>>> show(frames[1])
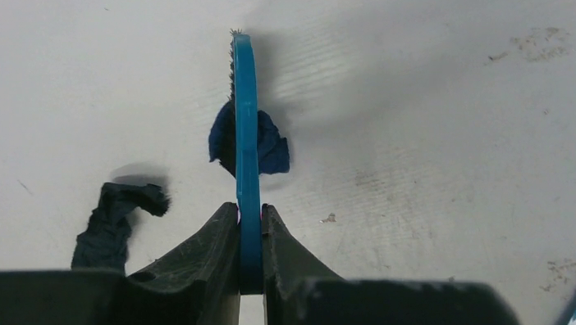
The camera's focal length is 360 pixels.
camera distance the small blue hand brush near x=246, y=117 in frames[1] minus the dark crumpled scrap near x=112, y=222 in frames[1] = -6 inches
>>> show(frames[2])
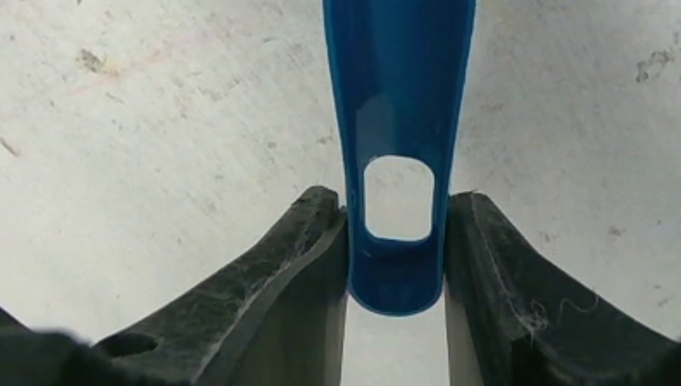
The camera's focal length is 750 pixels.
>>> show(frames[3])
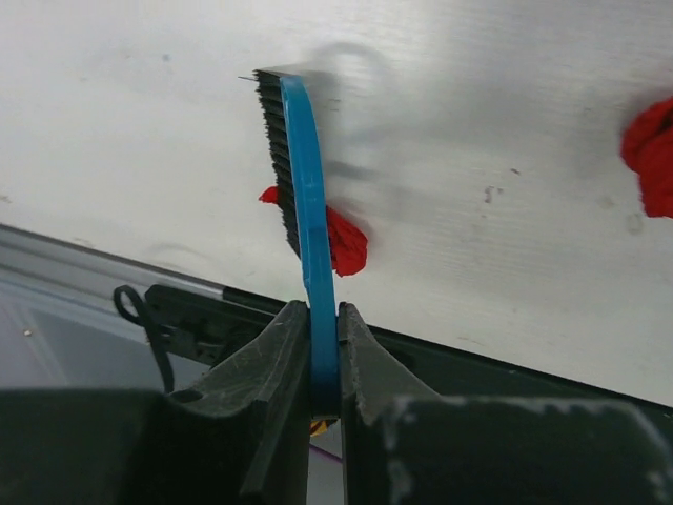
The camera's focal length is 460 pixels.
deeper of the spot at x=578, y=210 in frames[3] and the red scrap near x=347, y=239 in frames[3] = The red scrap near x=347, y=239 in frames[3]
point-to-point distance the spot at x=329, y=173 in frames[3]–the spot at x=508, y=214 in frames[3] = 4 inches
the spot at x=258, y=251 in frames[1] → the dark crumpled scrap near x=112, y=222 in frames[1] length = 8 inches
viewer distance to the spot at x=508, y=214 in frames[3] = 8 inches
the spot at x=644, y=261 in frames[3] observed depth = 8 inches
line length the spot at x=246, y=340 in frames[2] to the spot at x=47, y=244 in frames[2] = 7 inches
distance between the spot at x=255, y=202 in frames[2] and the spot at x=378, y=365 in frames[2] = 3 inches
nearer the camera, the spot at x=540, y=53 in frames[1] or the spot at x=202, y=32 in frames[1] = The spot at x=540, y=53 in frames[1]
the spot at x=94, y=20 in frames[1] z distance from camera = 10 inches
